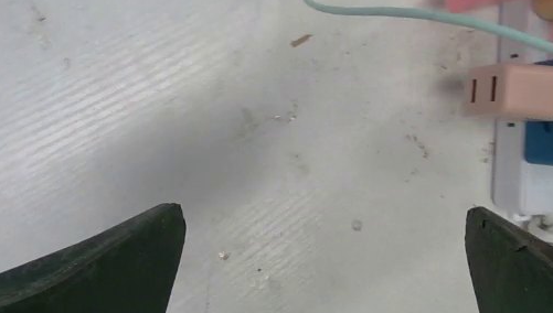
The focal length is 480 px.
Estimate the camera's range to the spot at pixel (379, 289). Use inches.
11.1 inches.

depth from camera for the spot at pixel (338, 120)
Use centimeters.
27.0 centimeters.

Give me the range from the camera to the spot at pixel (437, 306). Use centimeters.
29.2 centimeters.

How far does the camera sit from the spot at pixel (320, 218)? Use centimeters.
27.2 centimeters.

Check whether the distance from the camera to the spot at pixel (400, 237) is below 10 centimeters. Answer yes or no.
No.

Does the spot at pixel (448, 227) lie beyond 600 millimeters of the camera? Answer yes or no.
No.

